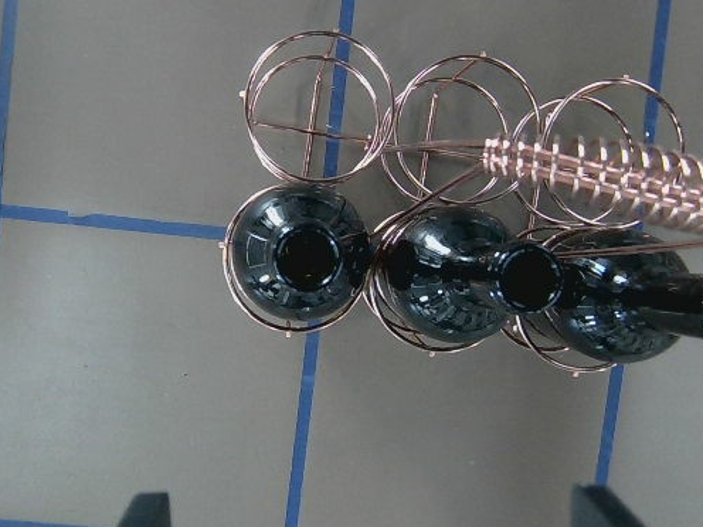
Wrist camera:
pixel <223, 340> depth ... 493 mm
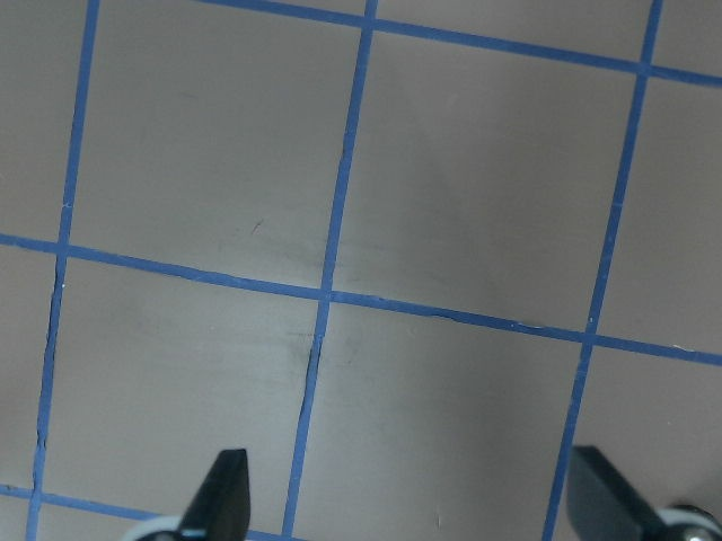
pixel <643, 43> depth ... 447 mm
